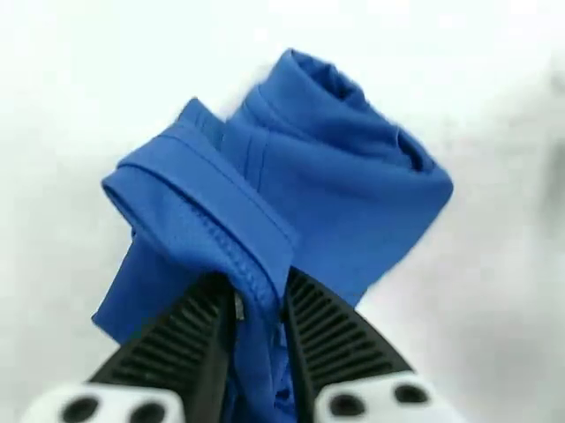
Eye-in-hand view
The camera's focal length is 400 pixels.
pixel (527, 23) range from camera (centimeters): 17.8
camera range to the blue shirt @ (335, 195) (centimeters): 18.4
3D dist pixel (130, 409) to pixel (171, 334) (centimeters): 2.4
depth order pixel (259, 120) vs pixel (130, 409) - farther: pixel (259, 120)
